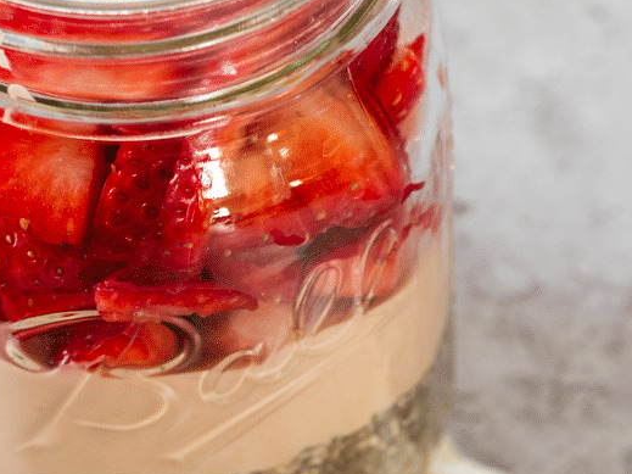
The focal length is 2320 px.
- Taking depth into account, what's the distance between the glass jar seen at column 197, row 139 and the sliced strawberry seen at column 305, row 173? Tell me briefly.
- Just about 0.5 in.
